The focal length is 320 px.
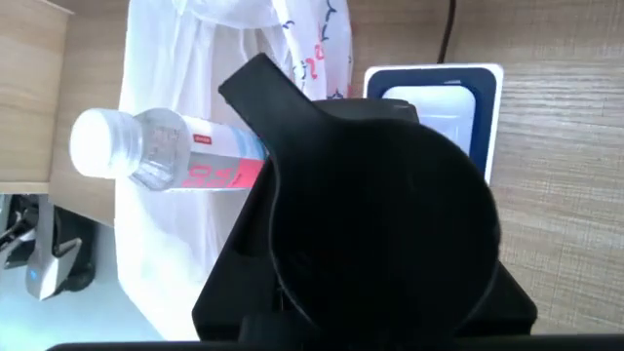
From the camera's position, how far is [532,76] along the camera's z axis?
0.793ft

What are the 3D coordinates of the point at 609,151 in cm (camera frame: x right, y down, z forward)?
(20.7, -1.7, 21.9)

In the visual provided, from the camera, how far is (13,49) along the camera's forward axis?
48.5 cm

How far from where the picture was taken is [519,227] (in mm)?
238

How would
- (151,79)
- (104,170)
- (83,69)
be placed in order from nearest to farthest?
(104,170), (151,79), (83,69)

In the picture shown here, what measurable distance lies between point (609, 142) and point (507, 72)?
8.4cm

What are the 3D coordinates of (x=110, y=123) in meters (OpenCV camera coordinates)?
(-0.119, -0.031, 0.186)

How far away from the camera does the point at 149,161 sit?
205 mm

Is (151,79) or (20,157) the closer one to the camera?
(151,79)

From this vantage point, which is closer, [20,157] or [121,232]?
[121,232]

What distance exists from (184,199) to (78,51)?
38.9 centimetres

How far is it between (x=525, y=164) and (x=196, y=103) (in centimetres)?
31.5

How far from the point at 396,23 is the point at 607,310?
0.272m

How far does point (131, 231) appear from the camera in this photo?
11.46 inches

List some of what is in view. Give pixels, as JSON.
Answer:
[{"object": "scanner", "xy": [440, 102]}]

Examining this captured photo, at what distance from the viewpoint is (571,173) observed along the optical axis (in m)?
0.227

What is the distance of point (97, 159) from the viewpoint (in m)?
0.183

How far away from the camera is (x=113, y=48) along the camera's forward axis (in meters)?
0.482
